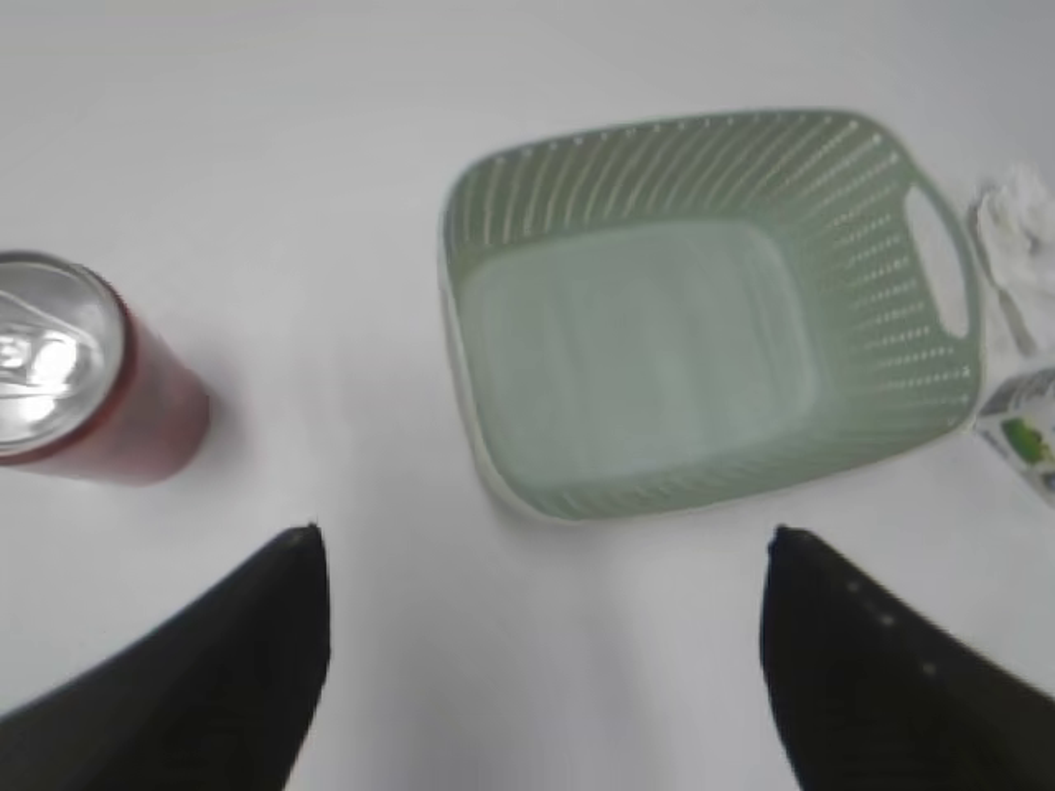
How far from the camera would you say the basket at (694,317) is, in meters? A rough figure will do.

~0.37 m

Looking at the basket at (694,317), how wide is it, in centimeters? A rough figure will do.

~16 cm

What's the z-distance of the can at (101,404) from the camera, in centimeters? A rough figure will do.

~23 cm

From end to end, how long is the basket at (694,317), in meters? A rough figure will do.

~0.26 m

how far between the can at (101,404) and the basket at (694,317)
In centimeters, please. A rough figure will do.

~24 cm

